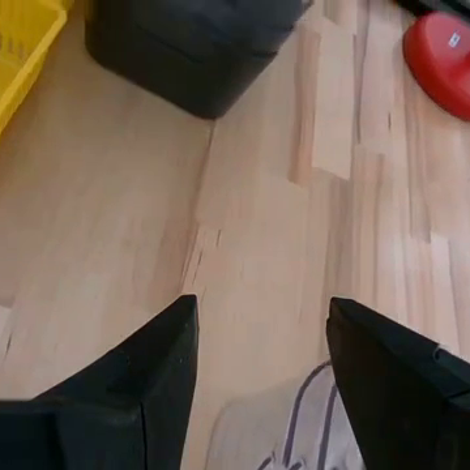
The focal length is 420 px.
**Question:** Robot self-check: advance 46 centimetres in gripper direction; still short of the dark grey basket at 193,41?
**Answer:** no

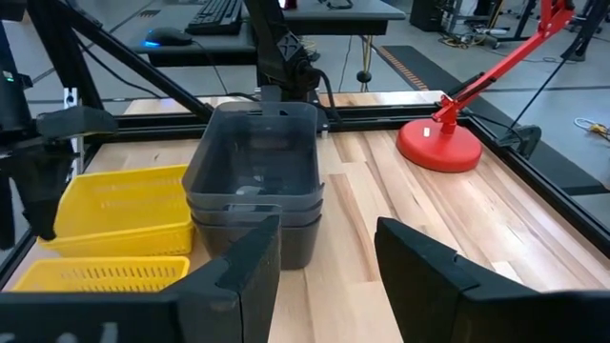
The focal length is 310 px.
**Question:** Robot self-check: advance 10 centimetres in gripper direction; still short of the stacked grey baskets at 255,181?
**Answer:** yes

